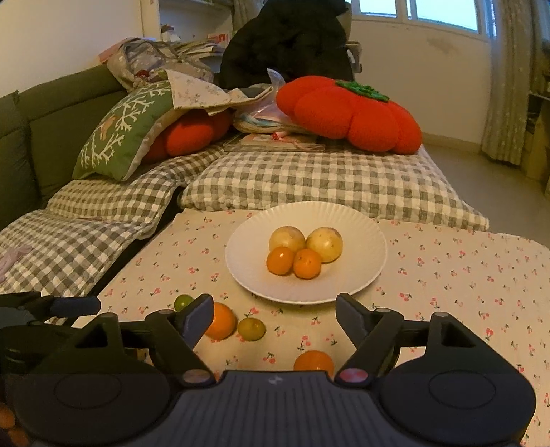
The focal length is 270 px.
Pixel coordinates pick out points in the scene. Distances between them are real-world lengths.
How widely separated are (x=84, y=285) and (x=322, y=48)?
1.20 meters

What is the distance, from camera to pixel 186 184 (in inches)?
21.86

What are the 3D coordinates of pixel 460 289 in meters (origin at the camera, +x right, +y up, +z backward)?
(0.261, -0.089, -0.299)

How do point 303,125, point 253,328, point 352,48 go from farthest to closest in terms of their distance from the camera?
point 352,48 → point 303,125 → point 253,328

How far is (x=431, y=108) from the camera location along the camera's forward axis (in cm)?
179.5

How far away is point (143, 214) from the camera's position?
476mm

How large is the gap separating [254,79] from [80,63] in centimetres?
90.0

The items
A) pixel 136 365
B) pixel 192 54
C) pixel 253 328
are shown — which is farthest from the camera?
pixel 192 54

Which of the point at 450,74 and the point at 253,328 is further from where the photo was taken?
the point at 450,74

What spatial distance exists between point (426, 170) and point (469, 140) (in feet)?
6.51

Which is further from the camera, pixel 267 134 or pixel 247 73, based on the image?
pixel 247 73

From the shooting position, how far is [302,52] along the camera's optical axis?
39.64 inches

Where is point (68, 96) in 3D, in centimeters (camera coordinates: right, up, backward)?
(-76.1, 48.5, -67.8)

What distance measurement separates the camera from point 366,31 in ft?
5.46

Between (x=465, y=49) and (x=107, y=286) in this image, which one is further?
(x=465, y=49)

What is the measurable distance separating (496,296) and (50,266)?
690 mm

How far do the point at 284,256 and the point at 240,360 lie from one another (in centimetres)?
13.8

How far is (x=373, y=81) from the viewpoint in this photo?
1.88 meters

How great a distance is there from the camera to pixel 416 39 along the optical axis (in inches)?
60.02

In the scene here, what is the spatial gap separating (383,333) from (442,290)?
1.005 feet

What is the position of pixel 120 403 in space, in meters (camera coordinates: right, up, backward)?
(-0.033, -0.037, -0.039)

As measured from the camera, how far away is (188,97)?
1.966 feet

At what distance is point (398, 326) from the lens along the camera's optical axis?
3.05 inches
